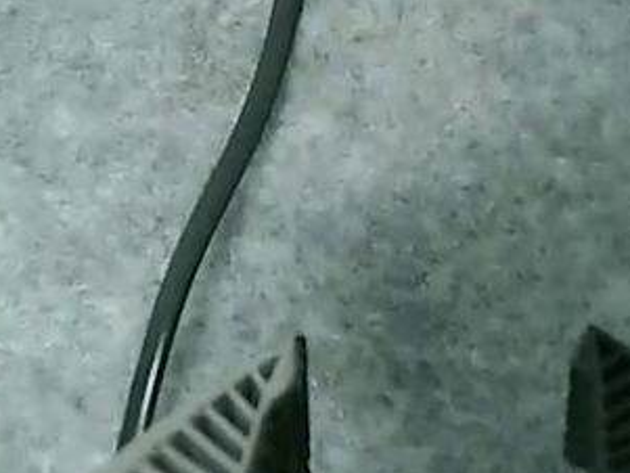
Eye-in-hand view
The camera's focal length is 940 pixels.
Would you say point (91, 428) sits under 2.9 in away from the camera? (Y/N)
N.
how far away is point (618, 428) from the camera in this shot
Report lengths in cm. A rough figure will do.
The camera is 11 cm from point (618, 428).
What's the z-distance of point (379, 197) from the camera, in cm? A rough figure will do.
Depth: 17 cm.
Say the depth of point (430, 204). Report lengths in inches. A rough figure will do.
About 7 in from the camera.
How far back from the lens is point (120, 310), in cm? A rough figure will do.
Point (120, 310) sits about 18 cm away.
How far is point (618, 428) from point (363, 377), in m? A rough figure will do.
I get 0.07 m.
